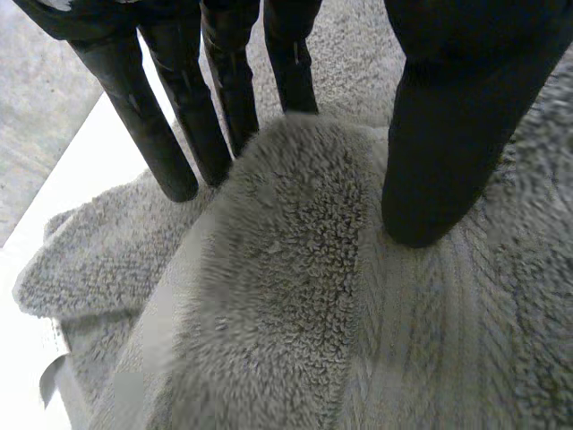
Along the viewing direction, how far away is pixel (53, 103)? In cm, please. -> ~51.2 centimeters.
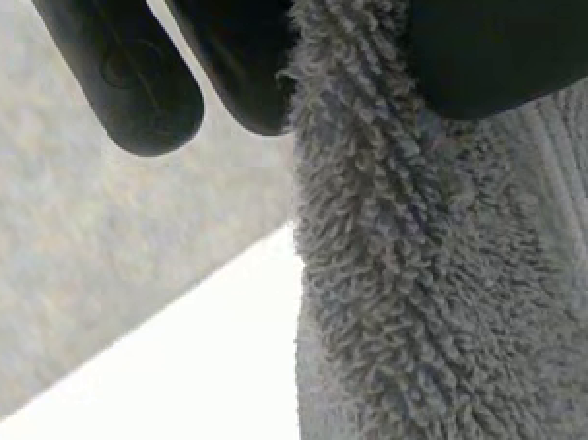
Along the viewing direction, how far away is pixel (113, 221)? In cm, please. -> ~73.3 centimeters.
